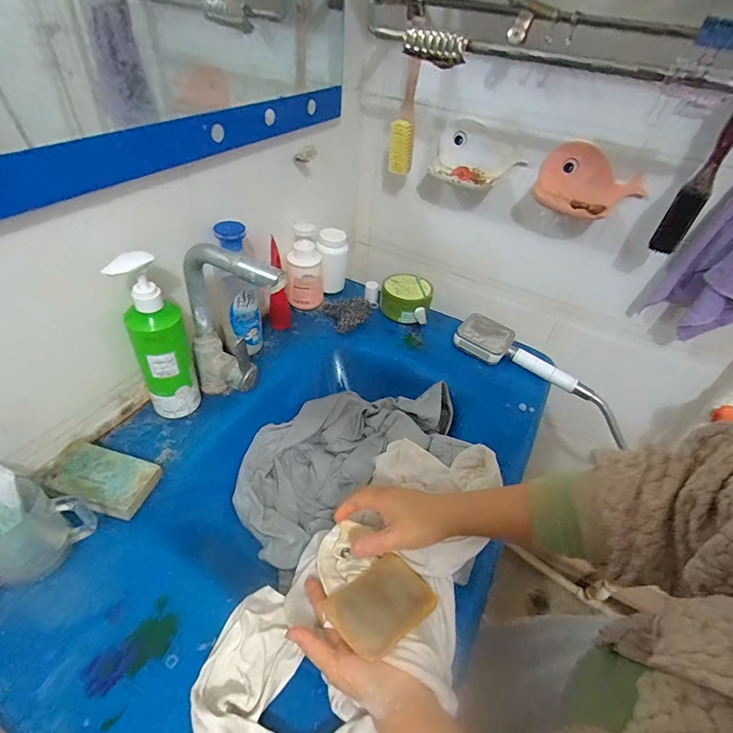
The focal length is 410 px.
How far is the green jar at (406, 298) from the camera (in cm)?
83.5
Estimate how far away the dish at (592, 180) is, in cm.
66.1
